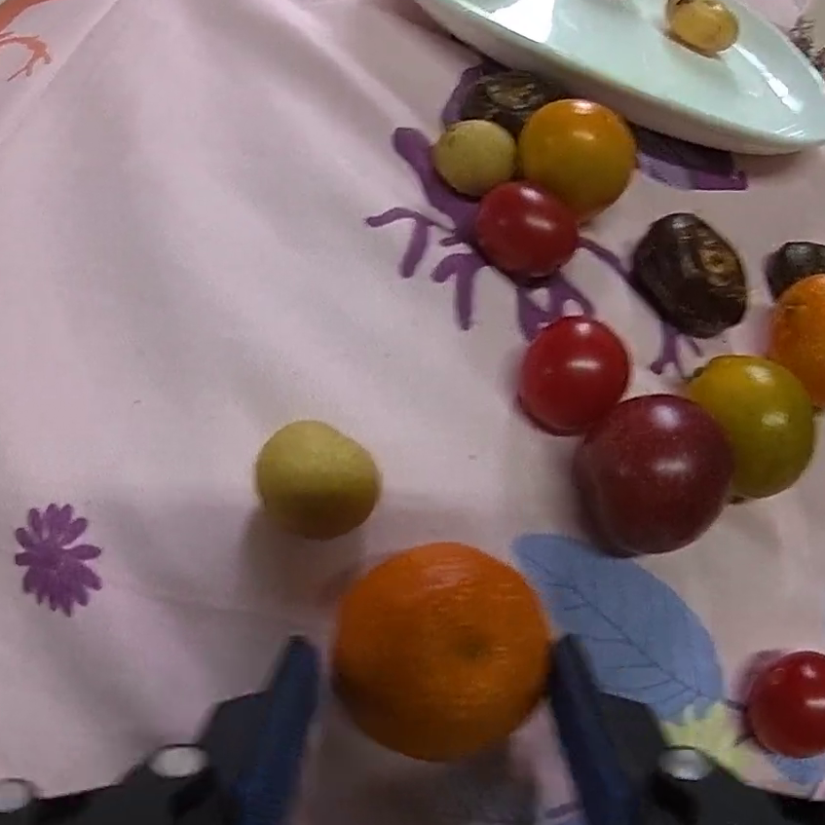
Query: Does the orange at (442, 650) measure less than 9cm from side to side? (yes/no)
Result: Yes
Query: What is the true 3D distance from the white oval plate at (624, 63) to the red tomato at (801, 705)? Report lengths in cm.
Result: Approx. 29.1cm
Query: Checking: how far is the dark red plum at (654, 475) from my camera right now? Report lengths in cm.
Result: Approx. 12.8cm
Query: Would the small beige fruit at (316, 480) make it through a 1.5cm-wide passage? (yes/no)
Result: No
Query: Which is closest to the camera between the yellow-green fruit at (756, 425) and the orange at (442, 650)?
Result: The orange
